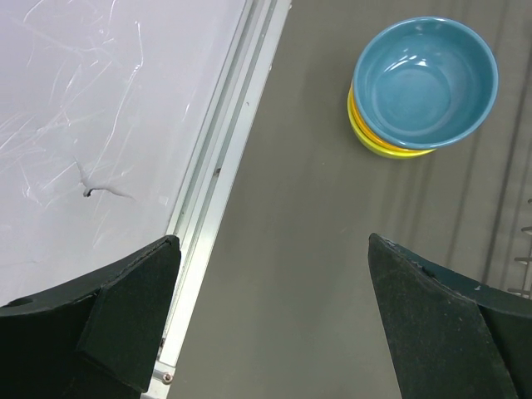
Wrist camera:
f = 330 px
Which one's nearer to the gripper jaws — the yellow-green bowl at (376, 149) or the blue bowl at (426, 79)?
The closer one is the yellow-green bowl.

